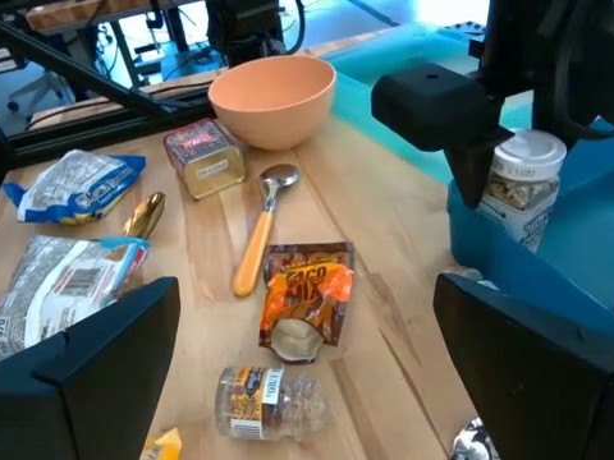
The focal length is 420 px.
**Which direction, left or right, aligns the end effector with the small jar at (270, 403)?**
left

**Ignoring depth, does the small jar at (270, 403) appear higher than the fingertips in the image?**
no

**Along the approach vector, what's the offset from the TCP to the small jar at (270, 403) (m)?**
0.090

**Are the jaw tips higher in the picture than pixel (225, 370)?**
yes

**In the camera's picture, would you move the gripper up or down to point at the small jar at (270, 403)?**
down

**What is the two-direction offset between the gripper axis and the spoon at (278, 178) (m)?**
left by 0.012 / down by 0.053

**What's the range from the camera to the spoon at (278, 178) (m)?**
0.451

